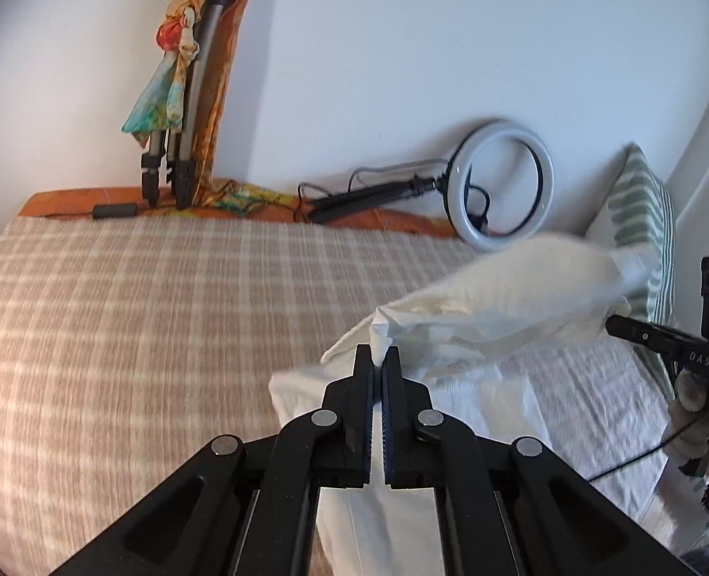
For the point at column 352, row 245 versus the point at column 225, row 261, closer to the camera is the point at column 225, row 261.
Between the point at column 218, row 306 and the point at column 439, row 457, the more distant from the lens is the point at column 218, row 306.
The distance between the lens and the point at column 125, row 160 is 32 cm.
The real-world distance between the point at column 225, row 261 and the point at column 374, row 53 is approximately 31 cm.
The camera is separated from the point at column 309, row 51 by 30 cm.
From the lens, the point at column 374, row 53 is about 32 cm away.
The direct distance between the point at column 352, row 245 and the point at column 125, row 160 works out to 34 cm.
